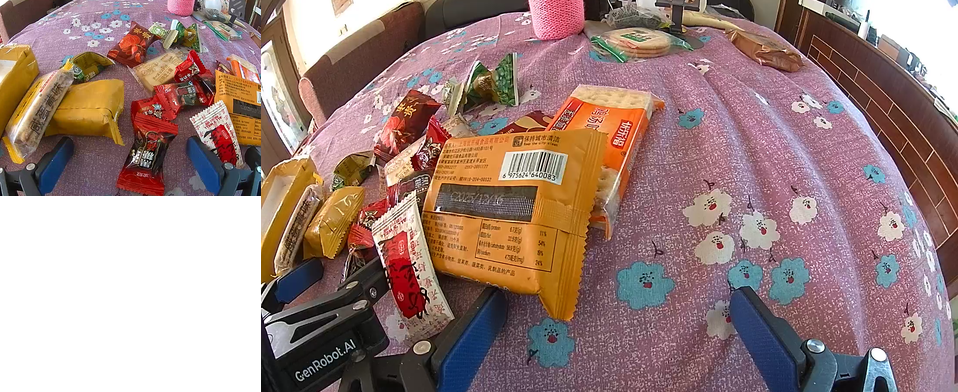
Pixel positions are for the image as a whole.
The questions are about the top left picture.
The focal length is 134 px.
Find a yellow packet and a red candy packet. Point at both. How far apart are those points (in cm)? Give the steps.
Yellow packet: pixel (91, 105), depth ≈ 10.0 cm
Red candy packet: pixel (147, 151), depth ≈ 9.7 cm
Offset across the image ≈ 5.6 cm
Depth offset = 10.0 - 9.7 = 0.3 cm
Total distance = sqrt(offset across the image^2 + depth offset^2) = sqrt(5.6^2 + 0.3^2) = 5.6 cm
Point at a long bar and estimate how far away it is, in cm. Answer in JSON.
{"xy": [38, 108], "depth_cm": 8.7}
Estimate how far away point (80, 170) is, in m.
0.098
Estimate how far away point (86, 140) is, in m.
0.116
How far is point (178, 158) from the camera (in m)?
0.105
